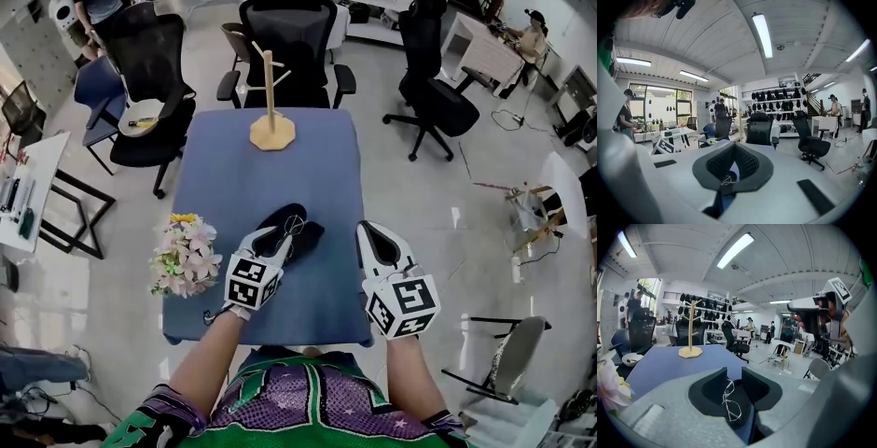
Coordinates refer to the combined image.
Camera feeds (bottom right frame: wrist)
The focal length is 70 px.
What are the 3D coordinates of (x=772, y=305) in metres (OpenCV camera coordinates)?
(2.647, -2.145, 4.143)

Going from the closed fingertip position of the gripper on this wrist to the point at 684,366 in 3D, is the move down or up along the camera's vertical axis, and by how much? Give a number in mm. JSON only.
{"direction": "down", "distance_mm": 106}

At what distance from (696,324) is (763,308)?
16.651ft

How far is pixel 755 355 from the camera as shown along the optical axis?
7.776ft

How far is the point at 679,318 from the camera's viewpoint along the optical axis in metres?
1.671

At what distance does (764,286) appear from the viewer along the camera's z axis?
2371 millimetres

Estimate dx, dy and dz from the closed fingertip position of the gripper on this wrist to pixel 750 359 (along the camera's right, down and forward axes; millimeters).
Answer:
(480, 757, 1928)

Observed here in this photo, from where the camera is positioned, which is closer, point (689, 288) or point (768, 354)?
point (768, 354)

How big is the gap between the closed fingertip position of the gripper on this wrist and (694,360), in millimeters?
351

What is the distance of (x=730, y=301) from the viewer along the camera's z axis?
125.61 inches

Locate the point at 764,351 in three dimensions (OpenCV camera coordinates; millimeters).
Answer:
(1321, 780, 2910)

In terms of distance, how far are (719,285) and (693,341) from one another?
117.44 inches

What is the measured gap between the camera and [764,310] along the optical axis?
16.186ft

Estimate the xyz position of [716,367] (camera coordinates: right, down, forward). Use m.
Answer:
(-0.103, 0.171, 0.321)

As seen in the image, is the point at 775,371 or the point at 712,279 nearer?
the point at 775,371

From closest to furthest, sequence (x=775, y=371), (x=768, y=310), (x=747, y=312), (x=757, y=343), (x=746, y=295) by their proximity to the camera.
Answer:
(x=775, y=371), (x=746, y=295), (x=757, y=343), (x=768, y=310), (x=747, y=312)

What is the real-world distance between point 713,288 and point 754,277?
182.7cm

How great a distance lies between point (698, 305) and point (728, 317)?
1340mm

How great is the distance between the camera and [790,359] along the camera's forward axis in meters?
2.190

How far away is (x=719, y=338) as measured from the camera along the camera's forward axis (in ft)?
9.981

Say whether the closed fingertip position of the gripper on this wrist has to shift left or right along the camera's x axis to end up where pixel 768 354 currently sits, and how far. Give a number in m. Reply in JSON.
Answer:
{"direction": "right", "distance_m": 1.341}

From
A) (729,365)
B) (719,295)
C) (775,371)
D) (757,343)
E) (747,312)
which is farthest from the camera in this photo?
(719,295)

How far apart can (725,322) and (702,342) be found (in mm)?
762

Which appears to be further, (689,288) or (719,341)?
(689,288)

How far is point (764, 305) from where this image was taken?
422.1cm

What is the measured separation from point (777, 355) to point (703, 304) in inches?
120.49

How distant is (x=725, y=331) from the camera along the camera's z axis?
62.81 inches
